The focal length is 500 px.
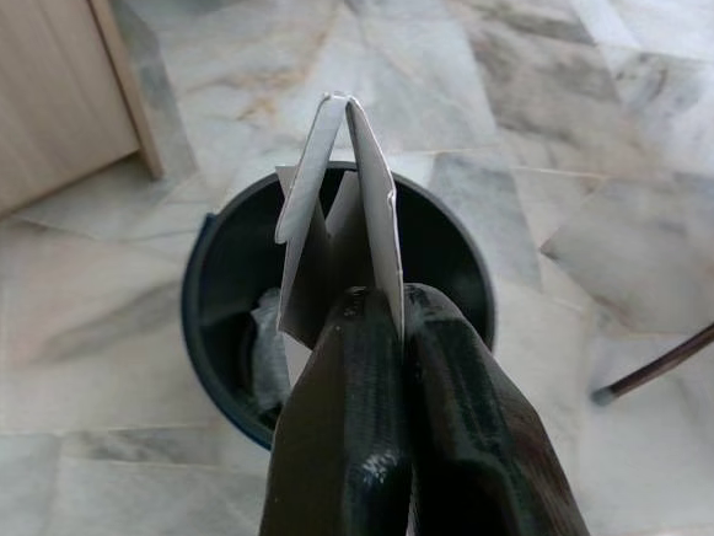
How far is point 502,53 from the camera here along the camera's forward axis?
102.1 centimetres

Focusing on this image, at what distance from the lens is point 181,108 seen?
82.9 centimetres

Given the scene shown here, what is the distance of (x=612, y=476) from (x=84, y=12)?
919 mm

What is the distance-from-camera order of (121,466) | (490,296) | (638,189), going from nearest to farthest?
(490,296) < (121,466) < (638,189)

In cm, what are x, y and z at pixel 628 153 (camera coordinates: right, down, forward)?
(54.3, -23.0, 100.9)

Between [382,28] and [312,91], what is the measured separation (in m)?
0.215

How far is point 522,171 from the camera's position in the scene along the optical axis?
934 millimetres

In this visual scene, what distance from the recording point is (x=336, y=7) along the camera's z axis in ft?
3.171

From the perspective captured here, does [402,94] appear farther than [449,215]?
Yes

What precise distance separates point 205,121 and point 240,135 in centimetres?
6.2

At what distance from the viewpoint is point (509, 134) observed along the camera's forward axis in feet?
3.140

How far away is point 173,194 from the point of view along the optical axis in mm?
790

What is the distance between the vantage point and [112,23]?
502mm

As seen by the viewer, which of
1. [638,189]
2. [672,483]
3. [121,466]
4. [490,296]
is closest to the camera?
[490,296]

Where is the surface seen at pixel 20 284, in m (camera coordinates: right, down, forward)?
(-0.476, 0.024, 0.693)

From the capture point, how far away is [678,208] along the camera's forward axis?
0.990 m

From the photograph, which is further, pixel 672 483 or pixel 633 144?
pixel 633 144

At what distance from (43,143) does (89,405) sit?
0.336 metres

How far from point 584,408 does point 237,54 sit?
837 millimetres

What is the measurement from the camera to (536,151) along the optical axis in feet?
3.138

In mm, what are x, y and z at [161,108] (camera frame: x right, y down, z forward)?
(-326, -264, 822)

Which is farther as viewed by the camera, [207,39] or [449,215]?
[207,39]

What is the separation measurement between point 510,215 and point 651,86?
0.509 m
